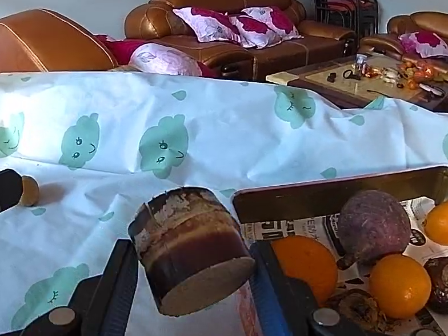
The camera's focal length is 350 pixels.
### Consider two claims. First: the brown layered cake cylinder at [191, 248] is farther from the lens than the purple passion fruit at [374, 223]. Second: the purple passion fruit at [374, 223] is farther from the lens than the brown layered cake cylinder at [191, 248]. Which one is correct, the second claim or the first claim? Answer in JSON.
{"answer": "the second claim"}

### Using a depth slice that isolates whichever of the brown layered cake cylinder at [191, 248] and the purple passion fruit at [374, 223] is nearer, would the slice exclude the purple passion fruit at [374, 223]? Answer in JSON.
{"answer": "yes"}

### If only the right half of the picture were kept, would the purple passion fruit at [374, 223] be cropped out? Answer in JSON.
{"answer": "no"}

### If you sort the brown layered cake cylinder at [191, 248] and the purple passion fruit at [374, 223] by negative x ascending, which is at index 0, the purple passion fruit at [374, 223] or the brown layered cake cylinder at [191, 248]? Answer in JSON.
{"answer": "the purple passion fruit"}

